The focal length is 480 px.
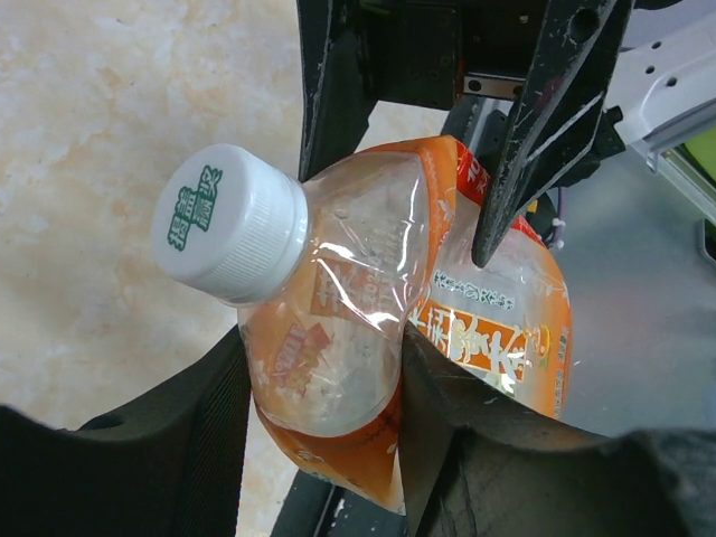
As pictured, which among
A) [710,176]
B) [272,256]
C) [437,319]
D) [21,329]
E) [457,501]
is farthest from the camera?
[710,176]

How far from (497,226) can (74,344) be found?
0.271 m

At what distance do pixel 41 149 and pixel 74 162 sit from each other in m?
0.022

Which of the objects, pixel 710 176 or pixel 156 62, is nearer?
pixel 156 62

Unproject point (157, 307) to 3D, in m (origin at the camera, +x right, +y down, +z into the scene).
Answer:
(-0.142, 0.027, 0.331)

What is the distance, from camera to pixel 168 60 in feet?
1.298

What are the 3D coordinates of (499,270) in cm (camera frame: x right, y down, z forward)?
(5.3, 0.1, 18.8)

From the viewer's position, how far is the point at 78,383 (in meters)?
0.292

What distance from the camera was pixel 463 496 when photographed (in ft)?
0.225

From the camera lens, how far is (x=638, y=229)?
69.2 cm

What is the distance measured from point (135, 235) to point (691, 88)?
0.434 m

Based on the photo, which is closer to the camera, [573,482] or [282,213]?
[573,482]

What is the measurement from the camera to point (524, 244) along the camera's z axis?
202mm

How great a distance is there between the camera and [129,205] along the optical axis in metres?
0.343

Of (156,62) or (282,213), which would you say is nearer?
(282,213)

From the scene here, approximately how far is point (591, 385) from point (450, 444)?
21.06 inches

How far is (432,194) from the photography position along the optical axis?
0.132 metres

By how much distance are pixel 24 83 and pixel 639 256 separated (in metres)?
0.713

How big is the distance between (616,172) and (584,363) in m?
0.314

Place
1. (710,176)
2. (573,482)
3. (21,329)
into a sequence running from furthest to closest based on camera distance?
(710,176)
(21,329)
(573,482)

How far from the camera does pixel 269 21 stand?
46.7 cm

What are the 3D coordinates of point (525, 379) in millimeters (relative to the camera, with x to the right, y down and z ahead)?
(64, 43, 192)

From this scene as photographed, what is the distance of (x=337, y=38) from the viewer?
7.37 inches
